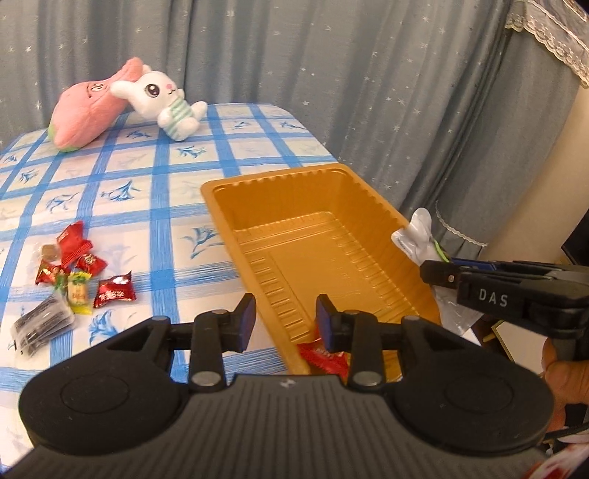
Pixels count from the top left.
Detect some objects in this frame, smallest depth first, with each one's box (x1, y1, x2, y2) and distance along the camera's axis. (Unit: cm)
1. red candy wrapper: [296, 339, 349, 381], 21.3 cm
2. clear plastic bag: [392, 208, 482, 336], 21.6 cm
3. red candy wrapper: [94, 272, 136, 308], 23.5 cm
4. red candy wrapper: [75, 253, 107, 276], 24.2 cm
5. red candy wrapper: [57, 221, 93, 266], 24.9 cm
6. orange plastic tray: [201, 164, 440, 374], 34.9 cm
7. pink plush toy: [48, 57, 143, 152], 36.1 cm
8. white bunny plush: [110, 65, 208, 141], 39.4 cm
9. gray curtain: [0, 0, 579, 257], 87.8 cm

